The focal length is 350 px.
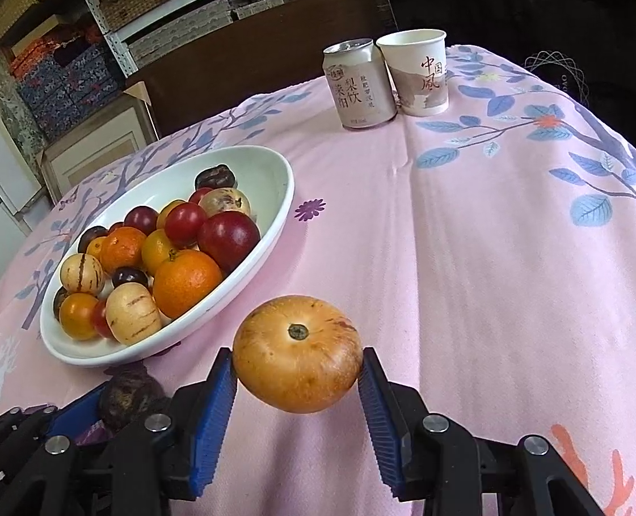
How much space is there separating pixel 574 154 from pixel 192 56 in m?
1.125

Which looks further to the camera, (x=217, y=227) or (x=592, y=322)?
(x=217, y=227)

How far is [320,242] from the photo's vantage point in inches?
9.44

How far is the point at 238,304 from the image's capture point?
220mm

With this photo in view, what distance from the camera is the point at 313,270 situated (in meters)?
0.222

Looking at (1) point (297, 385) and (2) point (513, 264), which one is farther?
(2) point (513, 264)

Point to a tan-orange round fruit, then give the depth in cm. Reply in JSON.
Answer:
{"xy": [297, 353], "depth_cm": 10.8}

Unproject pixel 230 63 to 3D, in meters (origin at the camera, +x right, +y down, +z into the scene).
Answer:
(-0.270, -0.625, 0.970)

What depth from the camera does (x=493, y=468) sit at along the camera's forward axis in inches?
2.50

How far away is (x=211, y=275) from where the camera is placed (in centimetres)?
19.8

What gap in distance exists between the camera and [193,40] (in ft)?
3.033

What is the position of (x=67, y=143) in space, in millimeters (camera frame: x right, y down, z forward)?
(-1008, -480, 1094)

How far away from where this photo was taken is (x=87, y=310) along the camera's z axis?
0.214 metres

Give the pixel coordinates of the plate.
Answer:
[279, 200]

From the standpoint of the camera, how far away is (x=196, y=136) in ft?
1.619

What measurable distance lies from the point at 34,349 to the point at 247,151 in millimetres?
299

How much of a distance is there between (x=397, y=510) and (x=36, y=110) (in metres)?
1.789

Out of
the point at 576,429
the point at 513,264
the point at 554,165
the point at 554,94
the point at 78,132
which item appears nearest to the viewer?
the point at 576,429

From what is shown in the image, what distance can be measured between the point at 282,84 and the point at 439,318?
1038 millimetres
